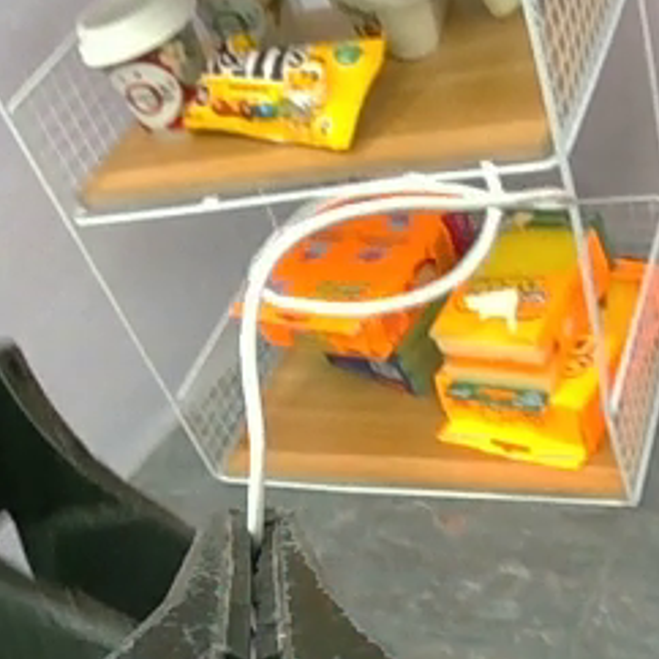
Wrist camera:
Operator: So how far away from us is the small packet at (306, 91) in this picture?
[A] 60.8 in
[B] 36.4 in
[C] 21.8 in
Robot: [C]
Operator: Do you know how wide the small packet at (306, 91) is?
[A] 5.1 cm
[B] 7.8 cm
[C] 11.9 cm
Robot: [A]
